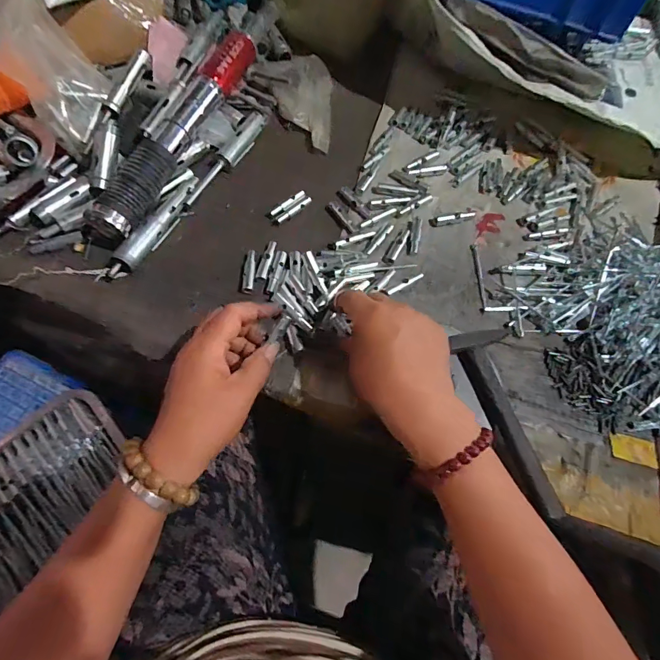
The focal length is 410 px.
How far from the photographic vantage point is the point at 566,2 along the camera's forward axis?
1.910 feet

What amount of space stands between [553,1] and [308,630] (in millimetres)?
858

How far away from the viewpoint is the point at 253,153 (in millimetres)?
528

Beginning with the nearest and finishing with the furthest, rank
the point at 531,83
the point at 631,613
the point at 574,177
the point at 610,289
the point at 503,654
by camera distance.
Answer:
1. the point at 503,654
2. the point at 610,289
3. the point at 531,83
4. the point at 574,177
5. the point at 631,613

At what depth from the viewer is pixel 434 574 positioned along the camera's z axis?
42.2 cm

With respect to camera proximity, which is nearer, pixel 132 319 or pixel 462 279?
pixel 132 319

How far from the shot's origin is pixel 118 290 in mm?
423

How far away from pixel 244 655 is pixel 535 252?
50.8cm

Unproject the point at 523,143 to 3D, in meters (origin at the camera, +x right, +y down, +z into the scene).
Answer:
(0.268, -0.258, 0.571)

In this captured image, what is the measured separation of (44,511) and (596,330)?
646 millimetres

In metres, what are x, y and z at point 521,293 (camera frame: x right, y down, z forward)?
(0.214, -0.041, 0.461)

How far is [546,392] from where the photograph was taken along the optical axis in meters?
0.415

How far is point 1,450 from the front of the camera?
0.476 m

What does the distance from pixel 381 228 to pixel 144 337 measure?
283 mm

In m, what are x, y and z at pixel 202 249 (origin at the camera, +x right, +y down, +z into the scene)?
(-0.142, -0.089, 0.457)

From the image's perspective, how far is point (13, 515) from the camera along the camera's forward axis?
18.01 inches

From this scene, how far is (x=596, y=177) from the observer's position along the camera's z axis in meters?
0.563

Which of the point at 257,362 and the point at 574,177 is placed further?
the point at 574,177

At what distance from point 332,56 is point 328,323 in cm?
46.4

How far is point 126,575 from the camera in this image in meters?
0.295

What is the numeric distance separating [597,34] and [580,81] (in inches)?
6.37

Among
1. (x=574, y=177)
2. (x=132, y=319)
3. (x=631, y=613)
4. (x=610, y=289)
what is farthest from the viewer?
(x=631, y=613)
